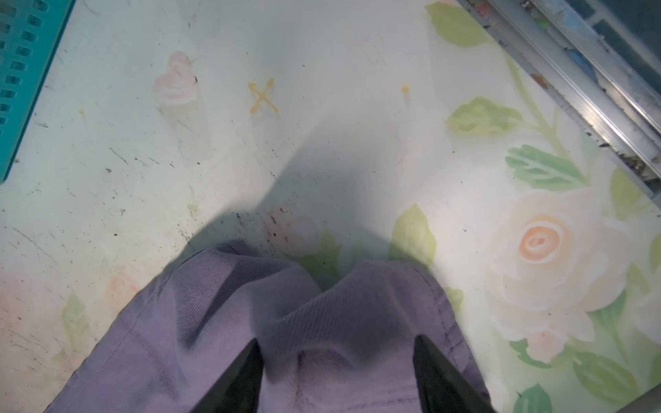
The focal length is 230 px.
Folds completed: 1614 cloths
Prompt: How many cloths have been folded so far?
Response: So far, 1614 cloths have been folded.

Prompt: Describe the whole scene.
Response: A crumpled purple cloth lies on a pale, floral-patterned surface with some dark scuffs, with two dark gripper fingers at the bottom edge. Part of a teal plastic item with holes shows at the top left. Shiny metal strips run along the top right corner.

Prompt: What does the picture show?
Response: A robot gripper's dark fingers are over a crumpled purple cloth on a worn, floral-patterned surface.

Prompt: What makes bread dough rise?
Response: Yeast

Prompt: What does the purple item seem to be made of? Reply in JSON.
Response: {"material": "fabric"}

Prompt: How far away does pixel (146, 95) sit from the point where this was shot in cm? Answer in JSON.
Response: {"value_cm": 17.6}

